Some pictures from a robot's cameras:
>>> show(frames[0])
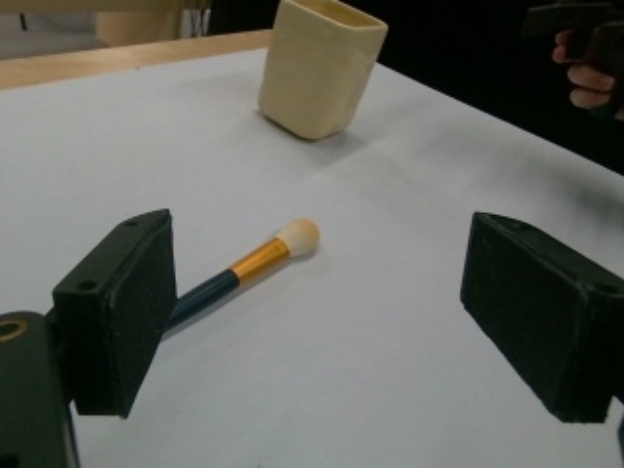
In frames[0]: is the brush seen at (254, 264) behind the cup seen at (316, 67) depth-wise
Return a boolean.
false
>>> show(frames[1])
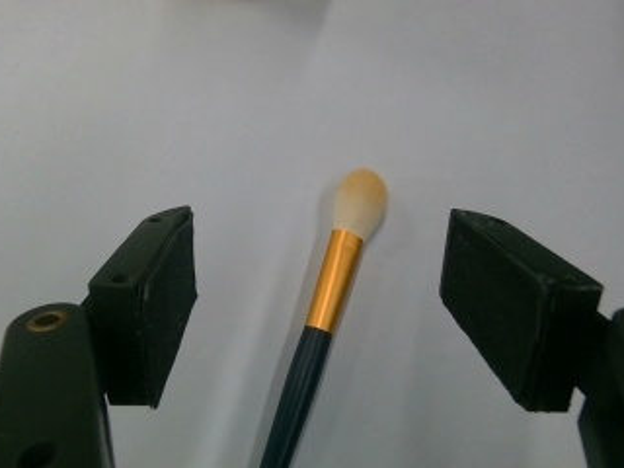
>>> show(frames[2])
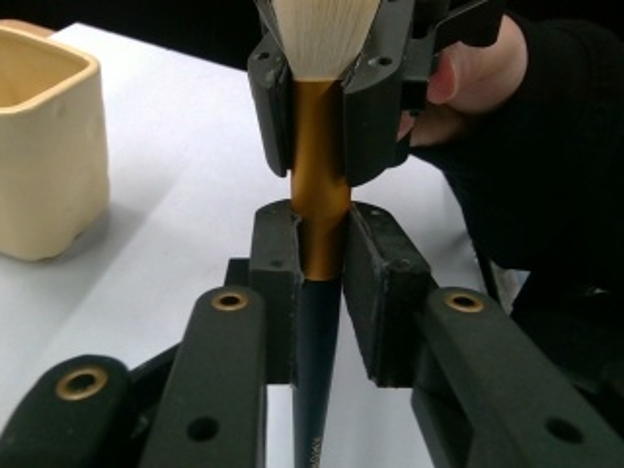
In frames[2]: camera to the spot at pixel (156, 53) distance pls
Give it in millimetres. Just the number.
494
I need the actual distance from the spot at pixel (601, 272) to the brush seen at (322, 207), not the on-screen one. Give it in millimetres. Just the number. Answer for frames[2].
301
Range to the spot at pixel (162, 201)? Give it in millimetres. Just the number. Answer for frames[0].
290
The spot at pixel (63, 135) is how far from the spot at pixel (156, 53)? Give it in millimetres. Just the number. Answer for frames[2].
326
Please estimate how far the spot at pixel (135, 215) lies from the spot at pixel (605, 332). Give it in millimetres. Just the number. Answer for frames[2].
363
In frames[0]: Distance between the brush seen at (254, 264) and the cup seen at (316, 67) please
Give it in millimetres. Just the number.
206
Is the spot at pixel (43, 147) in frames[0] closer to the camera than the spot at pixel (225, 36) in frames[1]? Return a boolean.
false
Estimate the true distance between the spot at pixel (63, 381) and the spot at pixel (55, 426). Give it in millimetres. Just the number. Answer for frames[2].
8
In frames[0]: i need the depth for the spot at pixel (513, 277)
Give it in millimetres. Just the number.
88
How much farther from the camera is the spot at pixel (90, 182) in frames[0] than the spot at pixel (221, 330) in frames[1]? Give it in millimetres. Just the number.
99
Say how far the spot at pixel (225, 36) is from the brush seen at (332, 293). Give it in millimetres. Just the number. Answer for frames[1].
167
